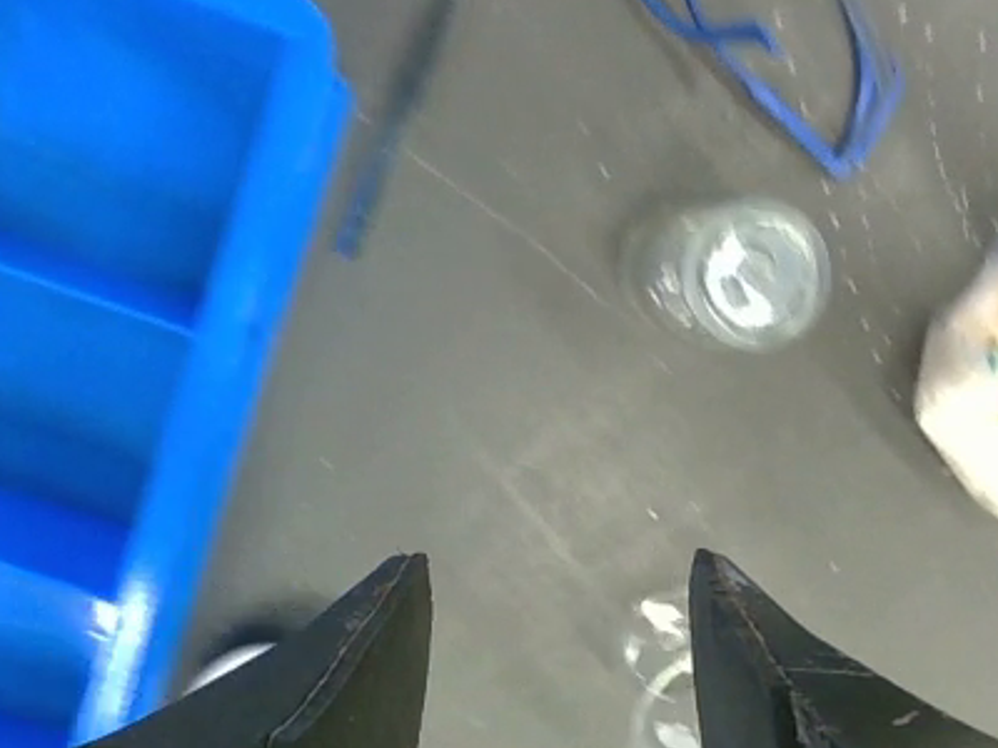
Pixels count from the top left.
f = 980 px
Work out how far left or right the blue divided plastic tray at pixel (38,350) is from the claw. Answer in millimeters. Answer: Left 174 mm.
Tool tip moves 70 mm along its heading. Still short of the blue divided plastic tray at pixel (38,350) afterwards? Answer: Yep.
